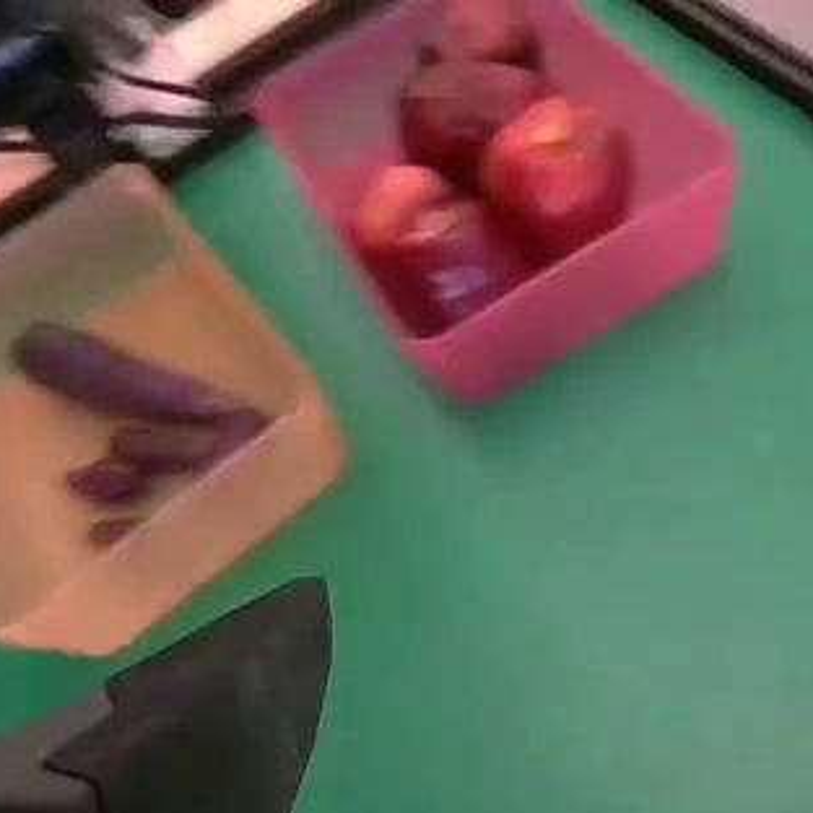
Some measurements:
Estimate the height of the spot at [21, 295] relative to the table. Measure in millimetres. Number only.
38

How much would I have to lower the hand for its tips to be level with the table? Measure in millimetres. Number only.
249

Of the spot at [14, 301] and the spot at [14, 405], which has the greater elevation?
spot at [14, 301]

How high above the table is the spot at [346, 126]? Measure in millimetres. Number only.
19

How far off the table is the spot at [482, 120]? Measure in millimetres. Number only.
71

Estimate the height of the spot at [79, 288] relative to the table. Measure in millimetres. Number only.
20

